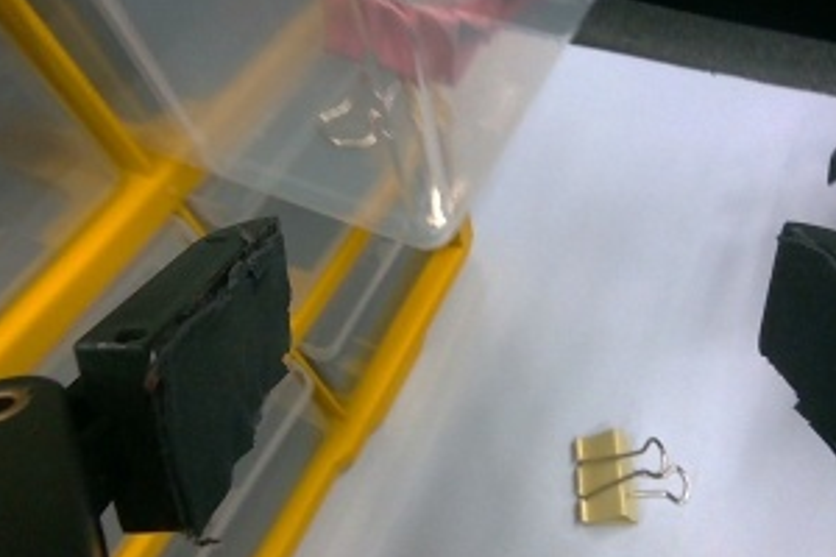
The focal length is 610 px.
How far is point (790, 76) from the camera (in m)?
1.28
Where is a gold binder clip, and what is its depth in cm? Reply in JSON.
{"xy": [608, 474], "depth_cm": 29.6}
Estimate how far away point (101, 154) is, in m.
0.15
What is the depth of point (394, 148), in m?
0.12
